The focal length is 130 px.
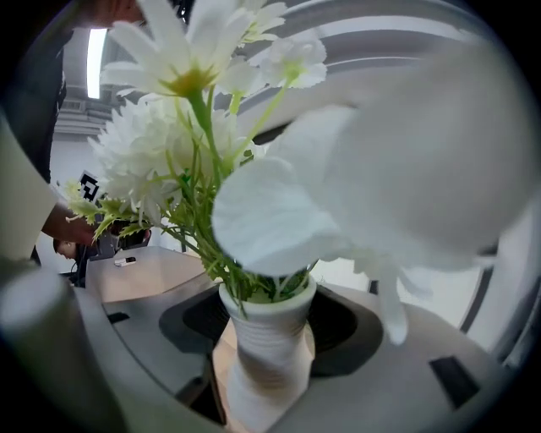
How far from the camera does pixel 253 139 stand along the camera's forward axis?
1.02m

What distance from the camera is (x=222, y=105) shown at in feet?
2.68

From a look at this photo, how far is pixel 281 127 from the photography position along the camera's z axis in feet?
2.84

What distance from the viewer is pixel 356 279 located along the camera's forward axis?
0.69m

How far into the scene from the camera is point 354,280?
0.69 m

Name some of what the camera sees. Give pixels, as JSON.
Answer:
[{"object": "blooms", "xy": [195, 60]}]

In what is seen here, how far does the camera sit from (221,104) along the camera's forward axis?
0.81 meters

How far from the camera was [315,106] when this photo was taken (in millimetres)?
631

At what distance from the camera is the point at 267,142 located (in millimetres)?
991
